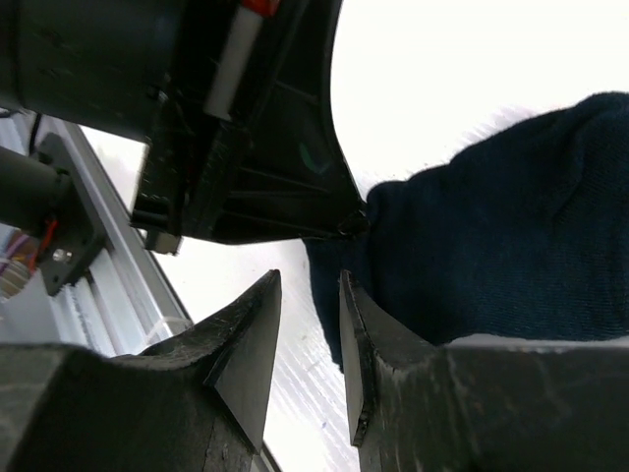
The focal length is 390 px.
- From this vantage point, how far off is the point at (159, 299)? Report lengths in millimeters.
= 261
- Please report the distance between the lens and the point at (166, 139). Report lengths in millimeters.
= 102
- Work out how far the point at (461, 97) is from the camera's viewpoint. Report lengths in millimeters.
= 195
- In this picture, how far from the camera is the point at (488, 308)? Report lengths in millimeters.
= 156
- Please give distance of the point at (100, 202) from the point at (159, 299). Report lengths in millimeters.
= 129
